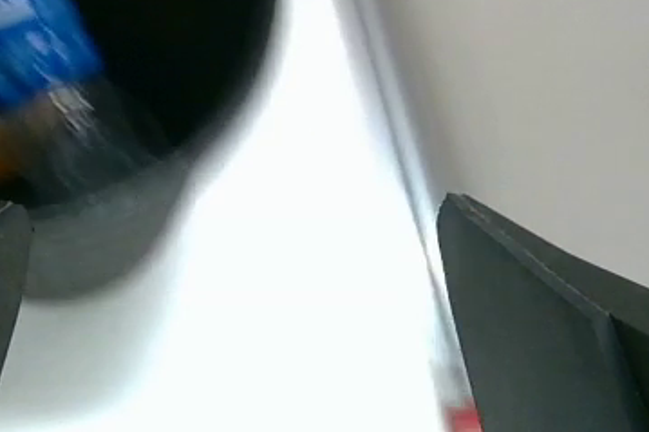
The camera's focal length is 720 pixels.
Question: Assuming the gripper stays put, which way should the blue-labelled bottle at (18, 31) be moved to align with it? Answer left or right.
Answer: right

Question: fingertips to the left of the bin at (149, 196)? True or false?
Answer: false

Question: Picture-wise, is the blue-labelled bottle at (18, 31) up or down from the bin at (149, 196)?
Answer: up

